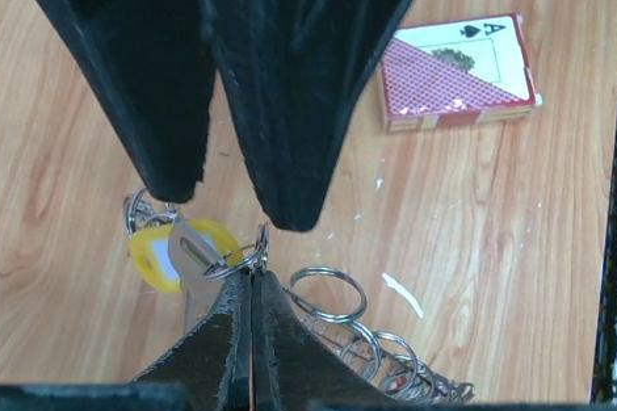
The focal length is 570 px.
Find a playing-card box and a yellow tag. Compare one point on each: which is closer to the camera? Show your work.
Playing-card box: at (454, 67), depth: about 35.6 cm
Yellow tag: at (152, 255), depth: about 16.9 cm
Comparison: 16.9 < 35.6
Answer: yellow tag
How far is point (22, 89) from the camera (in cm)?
41.5
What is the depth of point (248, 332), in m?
0.102
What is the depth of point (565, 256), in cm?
33.7
